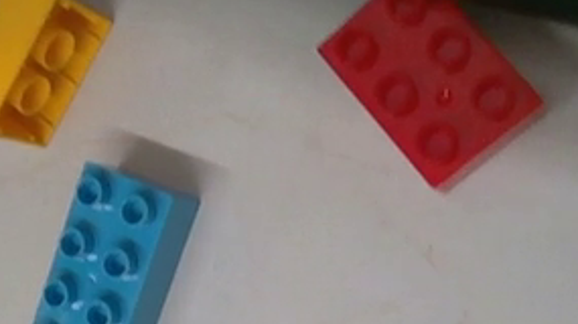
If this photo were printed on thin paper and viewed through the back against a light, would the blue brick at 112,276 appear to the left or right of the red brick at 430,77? right
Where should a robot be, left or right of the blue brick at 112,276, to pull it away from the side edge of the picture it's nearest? right
